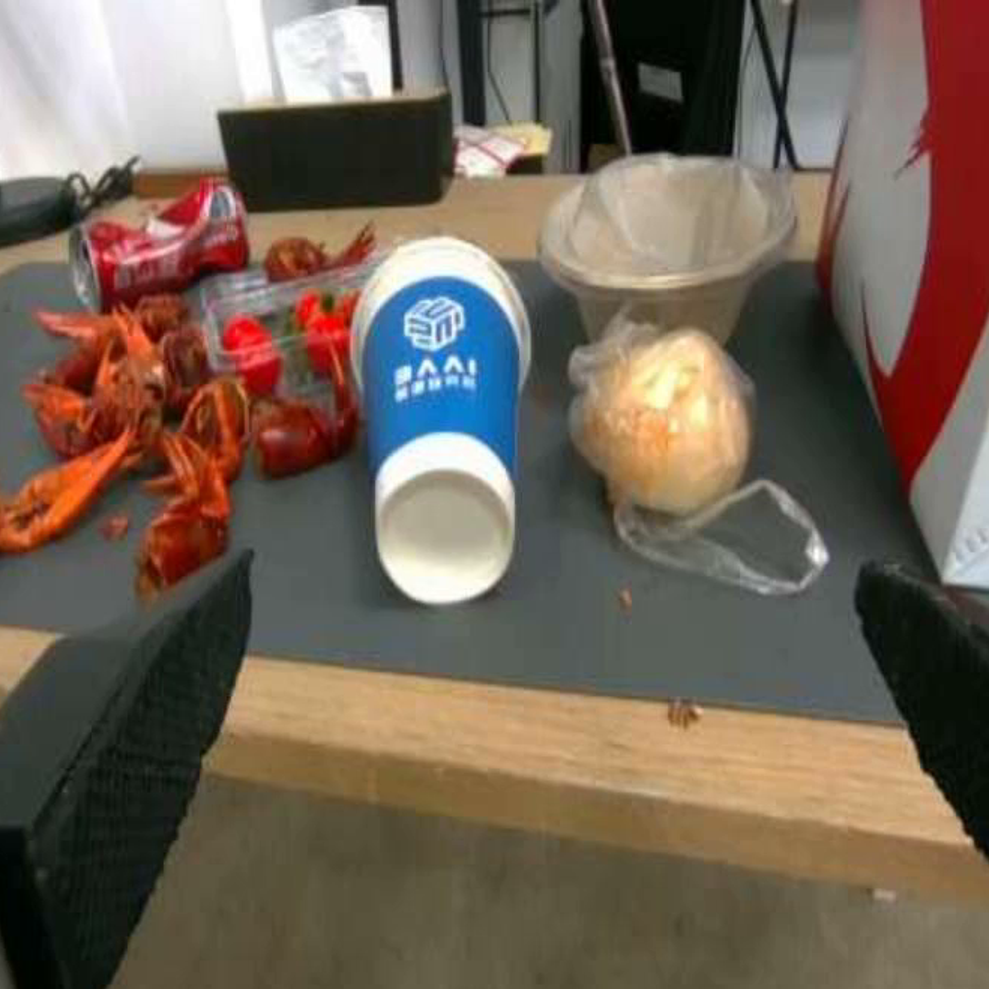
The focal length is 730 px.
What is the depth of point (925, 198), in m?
0.30
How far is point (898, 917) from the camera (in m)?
1.06
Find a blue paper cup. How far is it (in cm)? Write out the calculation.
Pixel: (440, 320)
Edges: (365, 420), (515, 420)
Size in pixels = 515 - 365 = 150 px
True size ≈ 6.5 cm
Depth = focal length * true size / size in pixels = 730 * 6.5 / 150 = 31.6 cm
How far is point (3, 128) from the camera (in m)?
0.92
